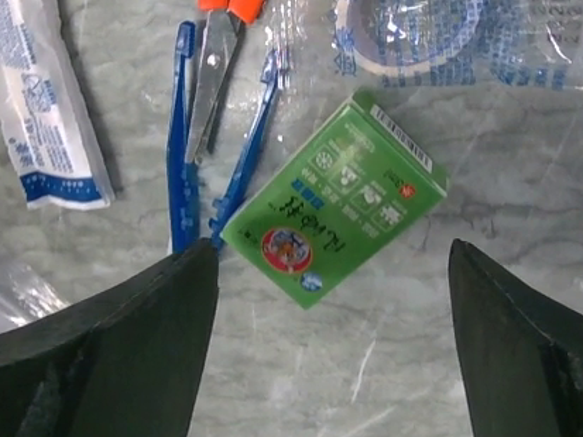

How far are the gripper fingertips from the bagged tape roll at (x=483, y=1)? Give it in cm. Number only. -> 7.4
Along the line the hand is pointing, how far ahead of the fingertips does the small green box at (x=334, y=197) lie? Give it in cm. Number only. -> 1.0
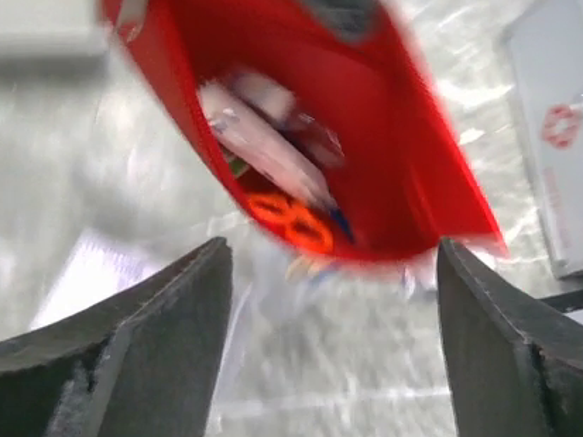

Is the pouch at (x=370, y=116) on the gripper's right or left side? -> right
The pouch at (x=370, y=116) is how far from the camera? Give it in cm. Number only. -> 22.0
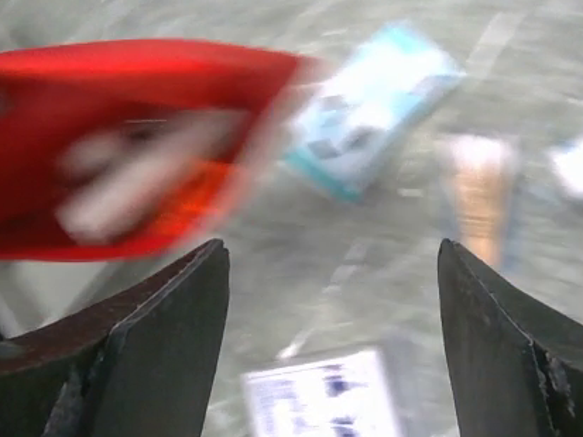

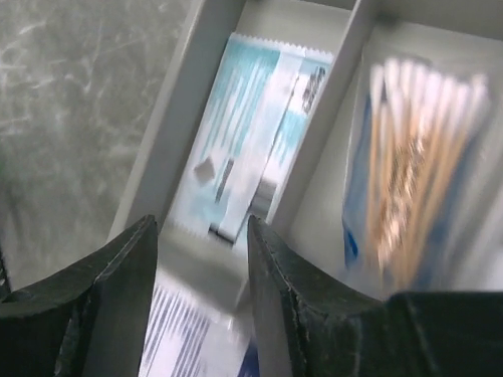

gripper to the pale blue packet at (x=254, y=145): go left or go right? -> right
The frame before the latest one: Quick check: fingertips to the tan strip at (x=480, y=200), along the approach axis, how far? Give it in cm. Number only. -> 13.9
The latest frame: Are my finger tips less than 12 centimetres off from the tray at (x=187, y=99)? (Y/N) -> Y.
